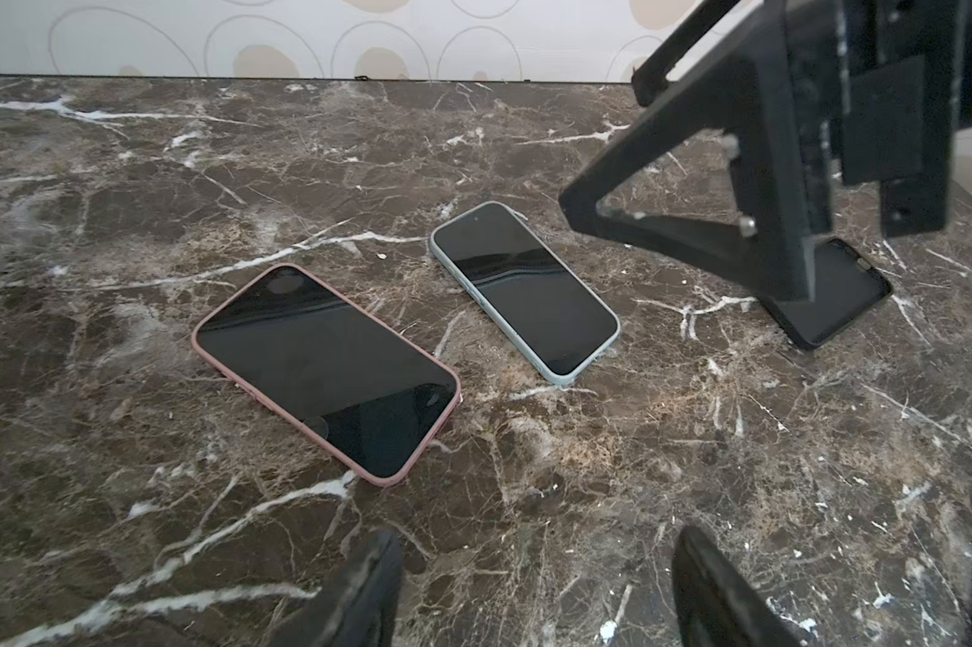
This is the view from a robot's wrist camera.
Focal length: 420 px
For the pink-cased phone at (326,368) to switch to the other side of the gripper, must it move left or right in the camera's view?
right
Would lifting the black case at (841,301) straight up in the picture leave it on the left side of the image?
no
